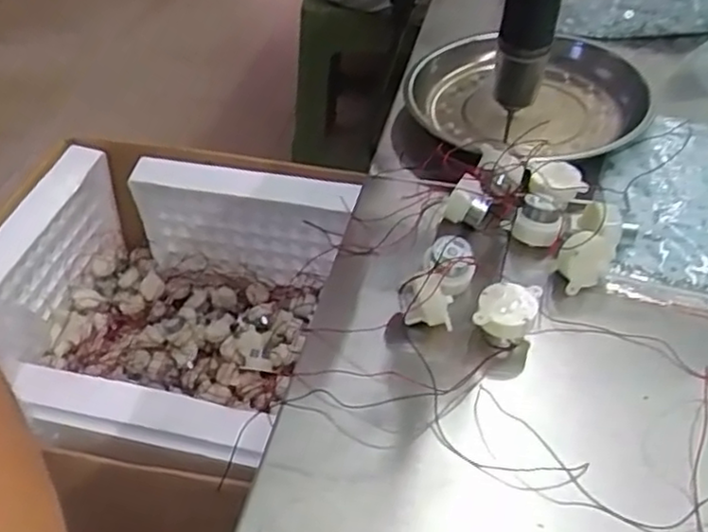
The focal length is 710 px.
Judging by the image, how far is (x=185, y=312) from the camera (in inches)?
34.35

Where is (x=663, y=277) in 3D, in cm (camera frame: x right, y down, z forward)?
(18.7, 0.7, 43.4)

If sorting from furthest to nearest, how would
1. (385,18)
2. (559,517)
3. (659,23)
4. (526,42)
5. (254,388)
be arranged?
1. (385,18)
2. (254,388)
3. (659,23)
4. (526,42)
5. (559,517)

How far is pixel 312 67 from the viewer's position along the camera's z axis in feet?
4.562

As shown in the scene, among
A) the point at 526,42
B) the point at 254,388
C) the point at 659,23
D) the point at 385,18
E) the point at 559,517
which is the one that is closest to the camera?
the point at 559,517

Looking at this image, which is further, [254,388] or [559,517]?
[254,388]

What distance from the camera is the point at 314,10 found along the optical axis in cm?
120.0

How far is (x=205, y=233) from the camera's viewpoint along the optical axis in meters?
0.883

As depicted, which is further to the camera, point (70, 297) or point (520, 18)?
point (70, 297)

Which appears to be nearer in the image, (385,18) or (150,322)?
(150,322)

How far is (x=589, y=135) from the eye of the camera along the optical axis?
21.47 inches

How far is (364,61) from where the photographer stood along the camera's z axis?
1.254m

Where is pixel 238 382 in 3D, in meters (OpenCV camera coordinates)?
(-0.132, 0.134, 0.806)

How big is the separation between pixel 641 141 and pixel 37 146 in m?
1.685

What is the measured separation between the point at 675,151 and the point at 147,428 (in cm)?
45.8

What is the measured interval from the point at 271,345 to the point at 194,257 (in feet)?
0.545

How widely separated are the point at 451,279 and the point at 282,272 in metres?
0.496

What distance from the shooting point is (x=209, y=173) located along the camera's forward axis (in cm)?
80.3

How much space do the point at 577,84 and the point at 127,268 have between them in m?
0.601

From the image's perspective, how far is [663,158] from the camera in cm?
50.6

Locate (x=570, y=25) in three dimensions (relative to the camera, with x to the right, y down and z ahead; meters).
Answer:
(0.194, -0.216, 0.642)

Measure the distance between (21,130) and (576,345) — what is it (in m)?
1.766

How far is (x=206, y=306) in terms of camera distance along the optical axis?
892 mm
